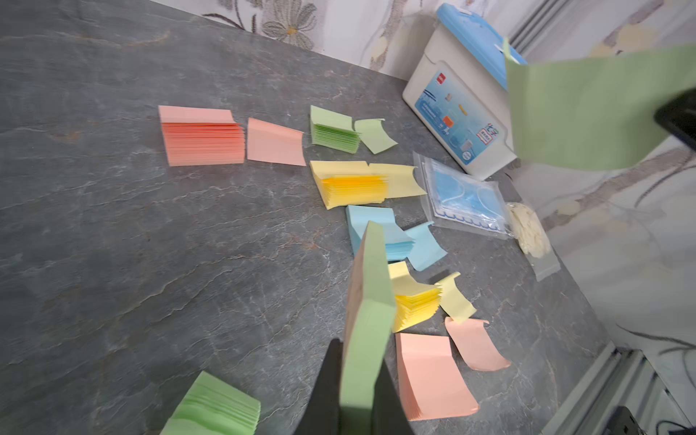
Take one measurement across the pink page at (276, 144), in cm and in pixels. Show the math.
Physical size ~ 5.4 cm
Edges: (274, 162), (279, 125)
Size in pixels = sqrt((279 - 274)**2 + (162 - 125)**2) = 37 px
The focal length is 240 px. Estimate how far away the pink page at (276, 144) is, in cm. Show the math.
Depth = focal length * physical size / size in pixels = 240 * 5.4 / 37 = 35.0 cm
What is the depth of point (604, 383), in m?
0.432
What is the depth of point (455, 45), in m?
0.479
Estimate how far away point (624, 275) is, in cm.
55.0
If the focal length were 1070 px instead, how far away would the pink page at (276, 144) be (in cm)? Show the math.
Depth = focal length * physical size / size in pixels = 1070 * 5.4 / 37 = 156.2 cm
